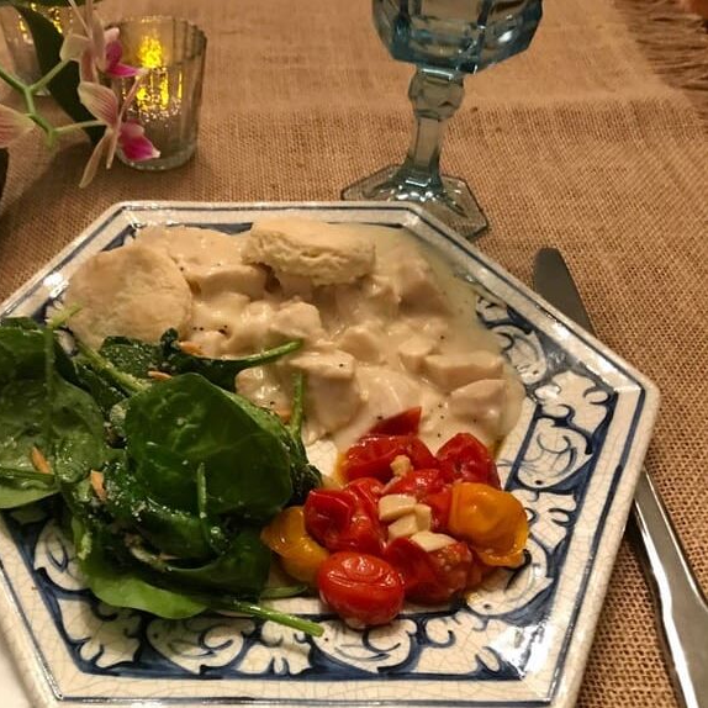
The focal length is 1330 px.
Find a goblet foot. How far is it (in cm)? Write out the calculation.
Position in the image: (427, 196)
Opposite edges: (344, 188), (486, 217)
Span in the image = sqrt((486 - 344)^2 + (217 - 188)^2) = 145 px
Actual span ≈ 6.5 cm
Depth = focal length * actual span / span in the image = 1330 * 6.5 / 145 = 59.6 cm
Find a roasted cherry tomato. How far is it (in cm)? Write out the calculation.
Position in the image: (431, 570)
Opposite edges: (382, 556), (479, 580)
Span in the image = sqrt((479 - 382)^2 + (580 - 556)^2) = 100 px
Actual span ≈ 3.0 cm
Depth = focal length * actual span / span in the image = 1330 * 3.0 / 100 = 39.9 cm
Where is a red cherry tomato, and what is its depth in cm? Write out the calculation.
Position in the image: (382, 455)
Opposite edges: (341, 463), (429, 450)
Span in the image = sqrt((429 - 341)^2 + (463 - 450)^2) = 89 px
Actual span ≈ 3.0 cm
Depth = focal length * actual span / span in the image = 1330 * 3.0 / 89 = 44.8 cm
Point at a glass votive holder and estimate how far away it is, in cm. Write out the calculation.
Position in the image: (164, 85)
Opposite edges: (159, 16), (169, 168)
Span in the image = sqrt((169 - 159)^2 + (168 - 16)^2) = 152 px
Actual span ≈ 7.1 cm
Depth = focal length * actual span / span in the image = 1330 * 7.1 / 152 = 62.1 cm
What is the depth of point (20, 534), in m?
0.42
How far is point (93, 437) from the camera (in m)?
0.43
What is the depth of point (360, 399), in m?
0.47
